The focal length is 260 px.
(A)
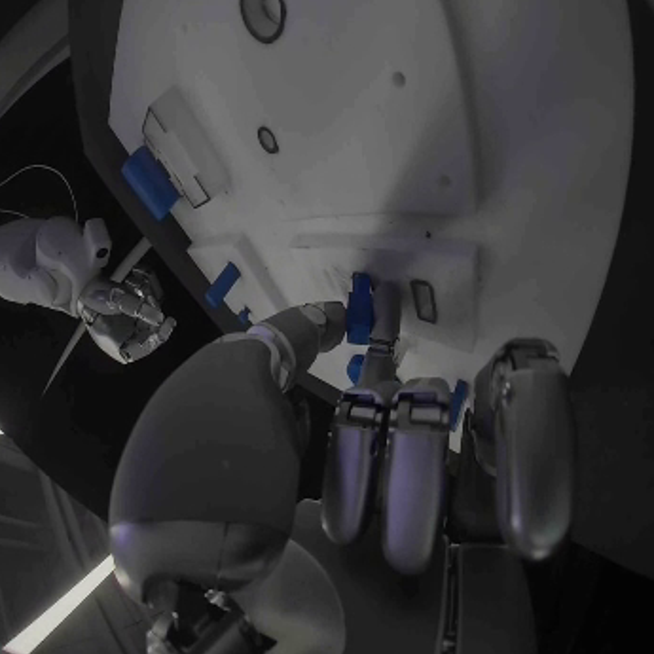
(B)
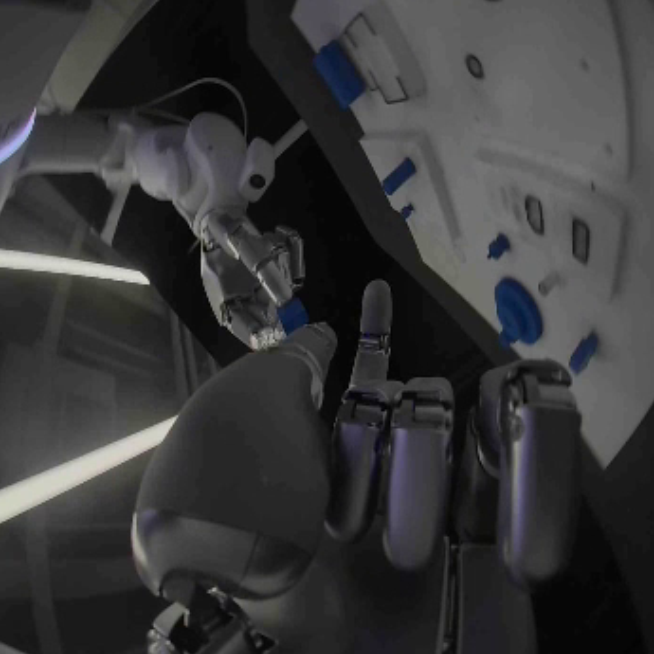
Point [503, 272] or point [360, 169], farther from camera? Point [360, 169]
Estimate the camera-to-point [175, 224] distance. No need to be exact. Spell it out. Forty-three inches
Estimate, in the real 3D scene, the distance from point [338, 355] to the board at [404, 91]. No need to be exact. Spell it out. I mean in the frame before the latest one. Eight inches
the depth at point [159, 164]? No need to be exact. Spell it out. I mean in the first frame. Eight inches
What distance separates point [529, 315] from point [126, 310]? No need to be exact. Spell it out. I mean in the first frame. Fourteen inches
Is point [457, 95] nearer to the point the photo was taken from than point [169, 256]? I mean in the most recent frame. Yes
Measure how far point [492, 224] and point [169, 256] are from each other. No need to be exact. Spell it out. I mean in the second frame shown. Fifty-four inches
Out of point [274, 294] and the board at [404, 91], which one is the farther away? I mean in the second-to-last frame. Point [274, 294]
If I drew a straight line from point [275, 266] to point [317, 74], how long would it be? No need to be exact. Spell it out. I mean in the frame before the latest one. Six inches
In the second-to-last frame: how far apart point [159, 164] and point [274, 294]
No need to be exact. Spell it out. Six inches
